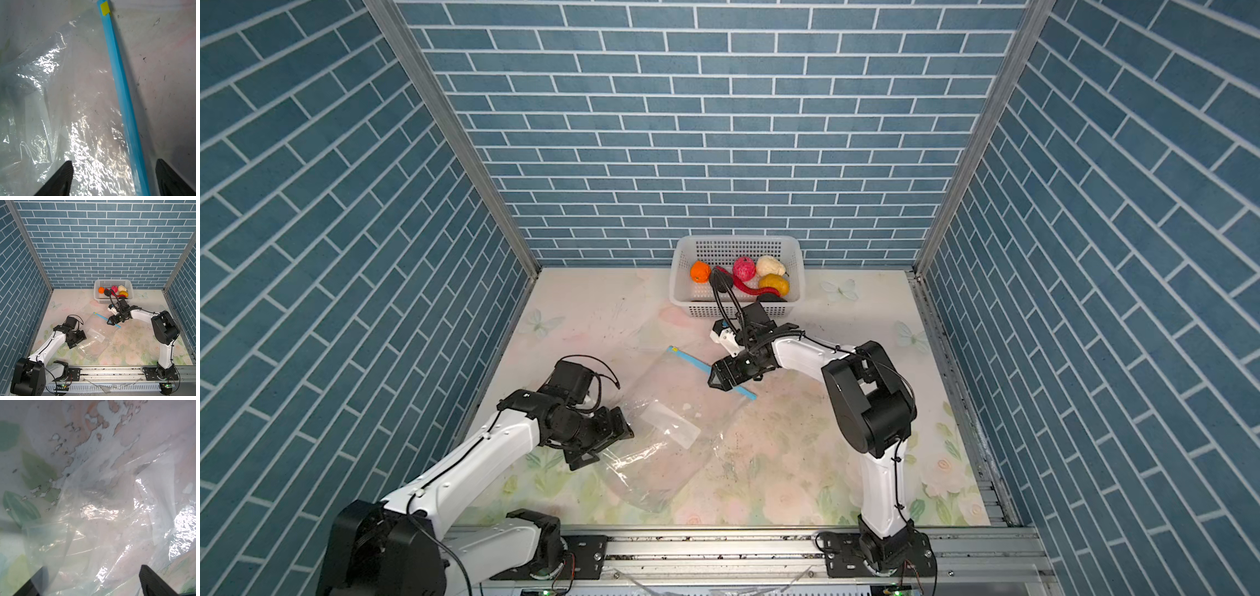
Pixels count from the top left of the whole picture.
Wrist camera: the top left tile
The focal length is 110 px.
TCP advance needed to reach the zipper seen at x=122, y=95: 2.1 in.
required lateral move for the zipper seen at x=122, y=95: Right.
